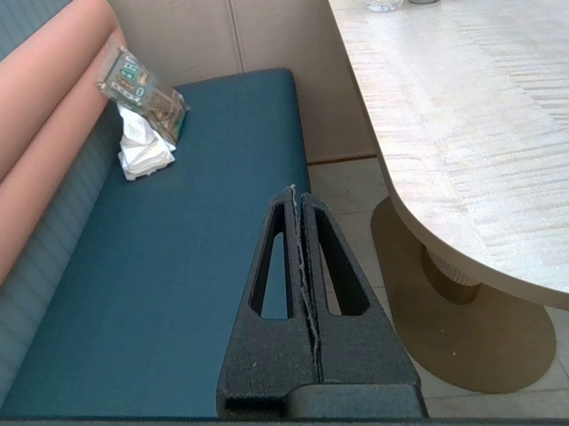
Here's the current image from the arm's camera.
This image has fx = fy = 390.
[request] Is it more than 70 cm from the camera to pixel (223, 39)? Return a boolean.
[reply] True
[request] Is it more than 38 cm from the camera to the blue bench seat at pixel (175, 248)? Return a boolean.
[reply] True
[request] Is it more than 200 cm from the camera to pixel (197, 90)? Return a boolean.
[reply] False
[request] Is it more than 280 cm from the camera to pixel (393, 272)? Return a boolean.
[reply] False
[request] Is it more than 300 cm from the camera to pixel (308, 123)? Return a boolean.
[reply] False
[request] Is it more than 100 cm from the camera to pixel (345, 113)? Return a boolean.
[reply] True
